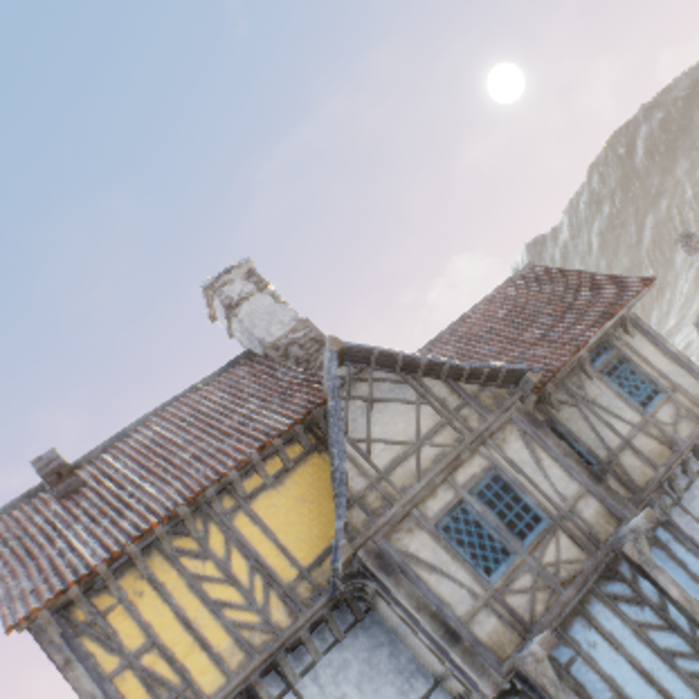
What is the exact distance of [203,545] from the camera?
1342 cm

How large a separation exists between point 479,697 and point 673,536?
5581 mm

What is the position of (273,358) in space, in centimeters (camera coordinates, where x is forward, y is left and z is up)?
(1725, 168, -20)

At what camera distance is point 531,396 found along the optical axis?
44.2 ft

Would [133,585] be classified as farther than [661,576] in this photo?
Yes

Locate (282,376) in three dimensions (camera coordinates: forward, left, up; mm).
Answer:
(16457, 1401, -593)

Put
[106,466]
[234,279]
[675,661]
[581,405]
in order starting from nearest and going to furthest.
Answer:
[675,661] → [581,405] → [106,466] → [234,279]

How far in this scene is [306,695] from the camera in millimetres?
12769

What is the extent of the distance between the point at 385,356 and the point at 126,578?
5.81m

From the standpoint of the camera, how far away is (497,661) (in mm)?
11026

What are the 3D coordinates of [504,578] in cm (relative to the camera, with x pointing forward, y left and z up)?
(1167, -260, -378)

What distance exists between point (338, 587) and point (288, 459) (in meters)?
2.84

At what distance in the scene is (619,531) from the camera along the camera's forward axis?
38.7ft

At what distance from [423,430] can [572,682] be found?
4.78 meters

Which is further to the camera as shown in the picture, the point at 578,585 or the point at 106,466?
the point at 106,466

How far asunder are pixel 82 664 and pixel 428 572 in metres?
5.64

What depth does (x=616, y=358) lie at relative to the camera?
15327 millimetres

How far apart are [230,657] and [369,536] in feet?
10.2

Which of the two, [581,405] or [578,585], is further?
[581,405]

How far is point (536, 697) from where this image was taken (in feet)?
36.1

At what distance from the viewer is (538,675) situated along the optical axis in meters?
10.7

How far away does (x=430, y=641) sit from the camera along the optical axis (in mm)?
11455

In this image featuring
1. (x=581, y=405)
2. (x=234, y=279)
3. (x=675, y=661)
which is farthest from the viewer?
(x=234, y=279)
